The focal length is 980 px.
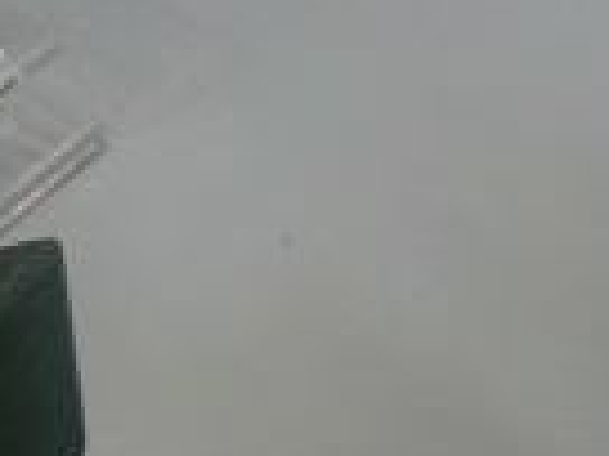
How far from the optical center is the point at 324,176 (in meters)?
0.229

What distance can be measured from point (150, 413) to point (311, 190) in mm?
64

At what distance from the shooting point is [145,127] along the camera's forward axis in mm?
249

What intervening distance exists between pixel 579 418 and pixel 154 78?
0.141 meters

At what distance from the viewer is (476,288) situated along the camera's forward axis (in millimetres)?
203

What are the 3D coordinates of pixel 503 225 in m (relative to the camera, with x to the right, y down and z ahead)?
(0.044, 0.000, 0.212)

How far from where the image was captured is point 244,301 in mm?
211

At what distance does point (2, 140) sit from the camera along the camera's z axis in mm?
247

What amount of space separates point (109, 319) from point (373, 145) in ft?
0.240

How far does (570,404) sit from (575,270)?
0.032m

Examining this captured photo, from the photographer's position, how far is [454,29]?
0.831 ft

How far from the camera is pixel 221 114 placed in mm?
247

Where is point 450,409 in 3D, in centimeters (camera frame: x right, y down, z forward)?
(2.8, 3.5, 18.6)

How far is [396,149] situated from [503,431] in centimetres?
7.7

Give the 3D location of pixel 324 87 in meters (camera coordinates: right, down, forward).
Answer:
(0.006, -0.035, 0.248)

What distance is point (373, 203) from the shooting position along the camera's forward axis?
22.2cm

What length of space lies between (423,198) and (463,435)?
6.0cm

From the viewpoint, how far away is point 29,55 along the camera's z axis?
0.727ft
